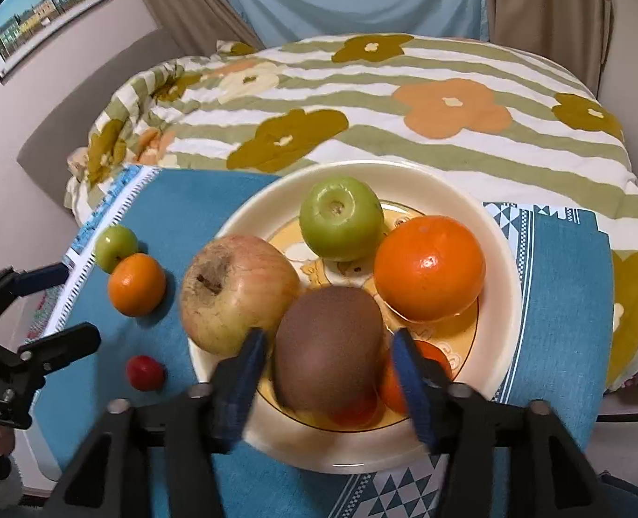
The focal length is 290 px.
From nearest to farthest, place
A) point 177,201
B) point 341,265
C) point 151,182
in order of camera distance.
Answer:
point 341,265 → point 177,201 → point 151,182

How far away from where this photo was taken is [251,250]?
0.14 meters

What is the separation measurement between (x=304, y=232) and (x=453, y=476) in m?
0.15

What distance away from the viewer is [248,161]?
623 millimetres

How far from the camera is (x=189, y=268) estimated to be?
0.15m

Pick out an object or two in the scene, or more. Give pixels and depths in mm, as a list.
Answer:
- apple [238,292]: 127 mm
- kiwi [329,348]: 90 mm
- plate [500,243]: 137 mm

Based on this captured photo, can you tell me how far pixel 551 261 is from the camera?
0.481 ft

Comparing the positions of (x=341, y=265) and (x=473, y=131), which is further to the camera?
(x=473, y=131)

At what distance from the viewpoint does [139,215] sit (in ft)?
1.05

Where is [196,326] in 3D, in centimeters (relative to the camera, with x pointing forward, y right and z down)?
(13.2, -6.2, 3.4)

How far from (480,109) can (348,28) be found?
101.2 cm

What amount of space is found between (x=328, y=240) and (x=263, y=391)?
9.9 centimetres

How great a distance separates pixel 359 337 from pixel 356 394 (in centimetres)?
2.1

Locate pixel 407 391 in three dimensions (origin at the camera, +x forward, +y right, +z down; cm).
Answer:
(8.1, 2.8, 4.2)

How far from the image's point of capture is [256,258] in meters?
0.14

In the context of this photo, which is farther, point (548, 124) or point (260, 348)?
point (548, 124)

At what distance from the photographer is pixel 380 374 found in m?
0.12

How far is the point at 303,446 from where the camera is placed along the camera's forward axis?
0.12 meters
